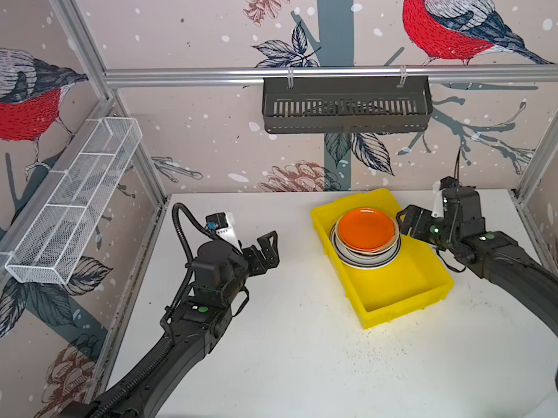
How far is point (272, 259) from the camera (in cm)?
76.1
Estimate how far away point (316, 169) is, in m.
1.238
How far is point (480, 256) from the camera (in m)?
0.632
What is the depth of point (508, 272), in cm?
59.0
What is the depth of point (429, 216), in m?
0.808
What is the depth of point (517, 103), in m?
1.057
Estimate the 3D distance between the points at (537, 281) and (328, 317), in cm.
53.7
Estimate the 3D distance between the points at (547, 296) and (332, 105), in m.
0.780
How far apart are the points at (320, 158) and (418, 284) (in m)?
0.490
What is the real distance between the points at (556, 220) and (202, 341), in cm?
104.7
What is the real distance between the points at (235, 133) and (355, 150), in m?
0.368
